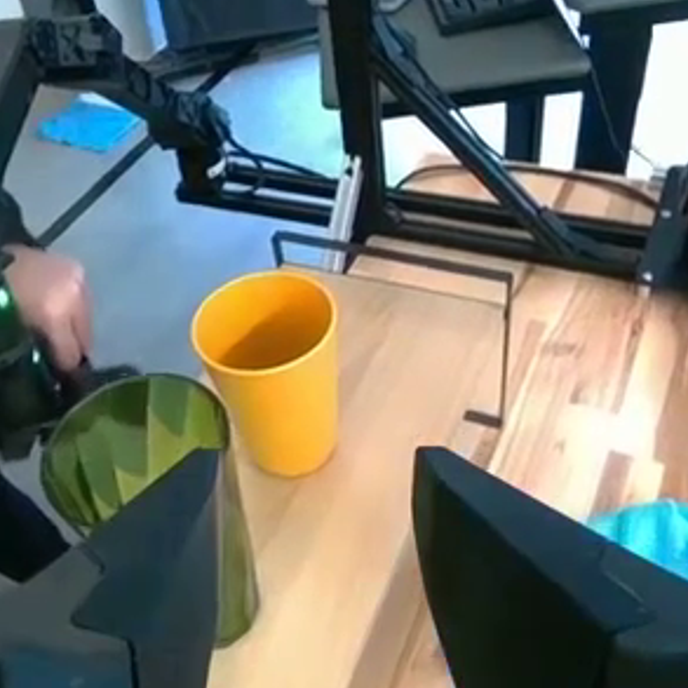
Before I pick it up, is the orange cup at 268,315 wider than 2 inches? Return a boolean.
true

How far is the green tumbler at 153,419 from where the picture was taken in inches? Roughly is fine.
15

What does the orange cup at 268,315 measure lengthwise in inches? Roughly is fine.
5

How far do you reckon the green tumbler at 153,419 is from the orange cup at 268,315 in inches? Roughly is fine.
5

